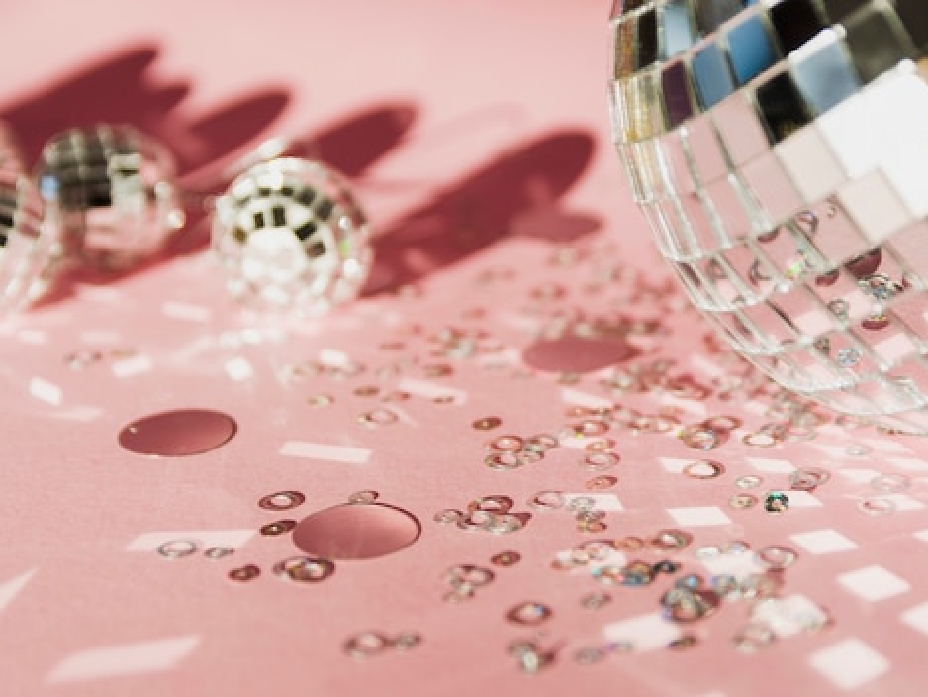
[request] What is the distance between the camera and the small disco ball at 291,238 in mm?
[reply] 388
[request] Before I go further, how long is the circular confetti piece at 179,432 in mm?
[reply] 20
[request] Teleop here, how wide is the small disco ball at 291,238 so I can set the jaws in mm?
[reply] 30
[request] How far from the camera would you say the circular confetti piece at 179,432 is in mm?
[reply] 355
